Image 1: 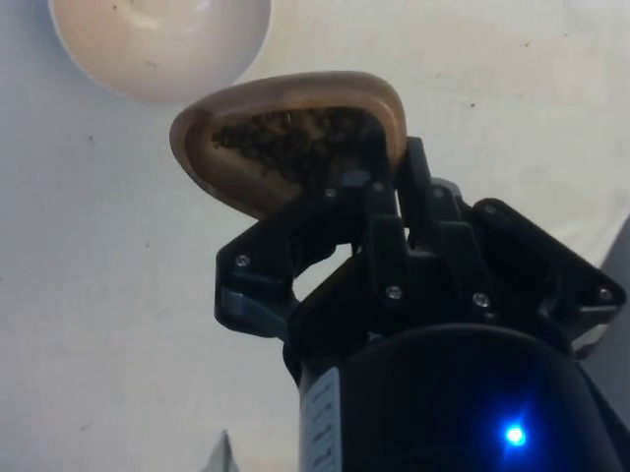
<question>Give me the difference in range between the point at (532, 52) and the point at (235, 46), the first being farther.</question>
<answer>around 10.7 centimetres</answer>
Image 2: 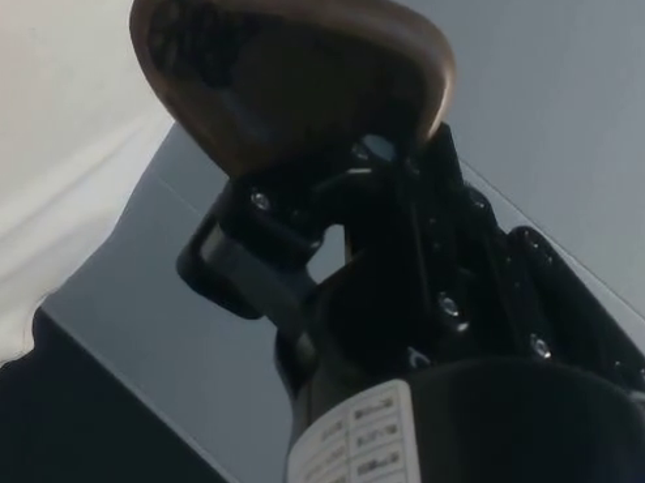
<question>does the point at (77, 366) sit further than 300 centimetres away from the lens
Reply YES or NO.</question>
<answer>NO</answer>
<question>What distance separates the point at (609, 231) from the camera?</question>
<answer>around 130.1 centimetres</answer>
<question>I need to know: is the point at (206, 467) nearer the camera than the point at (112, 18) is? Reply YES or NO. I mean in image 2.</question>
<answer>NO</answer>
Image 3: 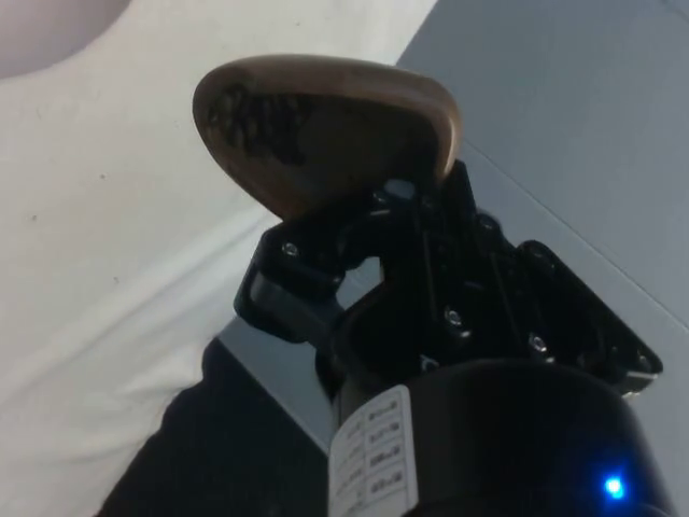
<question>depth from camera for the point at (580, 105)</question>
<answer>around 118.5 centimetres</answer>
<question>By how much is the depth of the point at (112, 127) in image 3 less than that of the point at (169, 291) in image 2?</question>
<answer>113.7 centimetres</answer>
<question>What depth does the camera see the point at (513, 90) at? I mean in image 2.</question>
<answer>around 127.1 centimetres</answer>
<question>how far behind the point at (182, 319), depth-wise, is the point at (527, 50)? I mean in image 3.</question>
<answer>around 44.0 centimetres</answer>
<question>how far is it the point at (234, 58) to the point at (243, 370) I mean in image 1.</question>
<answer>around 37.2 centimetres</answer>
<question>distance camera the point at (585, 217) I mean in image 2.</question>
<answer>around 130.4 centimetres</answer>
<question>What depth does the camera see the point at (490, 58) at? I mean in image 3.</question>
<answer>around 123.8 centimetres</answer>
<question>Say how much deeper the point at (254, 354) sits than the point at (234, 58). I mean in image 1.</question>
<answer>around 26.2 centimetres</answer>
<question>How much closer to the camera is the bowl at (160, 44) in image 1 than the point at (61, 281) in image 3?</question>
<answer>13.4 centimetres</answer>
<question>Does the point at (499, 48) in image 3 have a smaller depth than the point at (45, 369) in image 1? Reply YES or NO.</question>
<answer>NO</answer>
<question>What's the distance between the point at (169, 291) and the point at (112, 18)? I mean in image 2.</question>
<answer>around 108.4 centimetres</answer>
